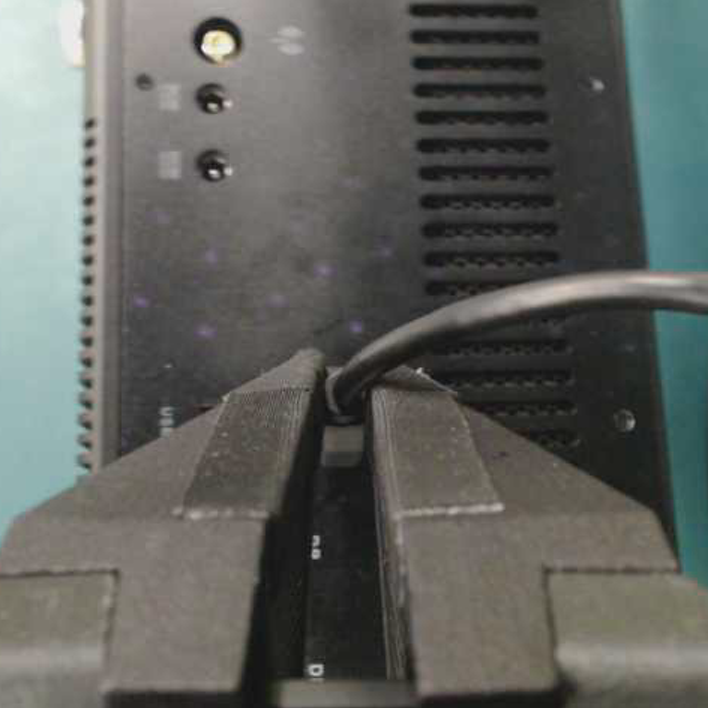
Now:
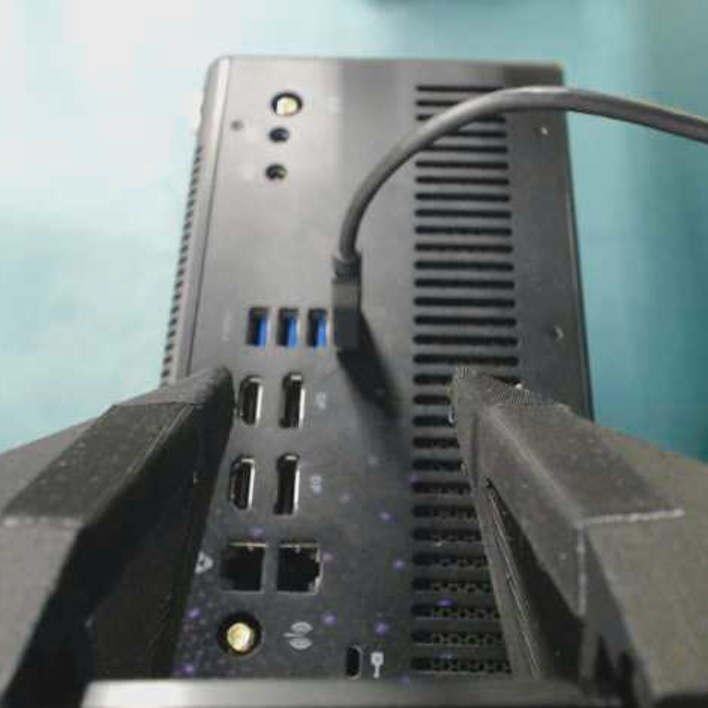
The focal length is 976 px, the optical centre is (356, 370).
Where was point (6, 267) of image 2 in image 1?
out of view
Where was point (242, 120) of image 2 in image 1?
[152, 72]
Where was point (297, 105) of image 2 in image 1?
[234, 43]
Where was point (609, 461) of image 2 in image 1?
on the gripper
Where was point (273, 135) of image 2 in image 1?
[202, 95]
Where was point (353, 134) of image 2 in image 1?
[322, 92]
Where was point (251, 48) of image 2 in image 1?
out of view
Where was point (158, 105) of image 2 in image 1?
out of view
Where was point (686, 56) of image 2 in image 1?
out of view
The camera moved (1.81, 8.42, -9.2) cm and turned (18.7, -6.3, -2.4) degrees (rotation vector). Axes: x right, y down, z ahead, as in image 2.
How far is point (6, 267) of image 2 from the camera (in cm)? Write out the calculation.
Match in image 1: out of view, so can't triangulate
Depth ≈ 49.8 cm
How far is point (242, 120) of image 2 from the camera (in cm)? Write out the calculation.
Match in image 1: (152, 72)
Lens distortion: small
Without the rotation = (152, 72) rotated by (-18.7, 6.3, 2.4) degrees = (275, 396)
Disparity in y = 396 - 120 = 276 px
Pixels from centre = 396 - 370 = 26 px
Depth = (focal length × move down - pixels from centre × move ahead) / disparity = (976 × 8.42 - 26 × (-9.2)) / 276 = (8217.92 - (-239.2)) / 276 = 8457.12 / 276 = 30.6 cm
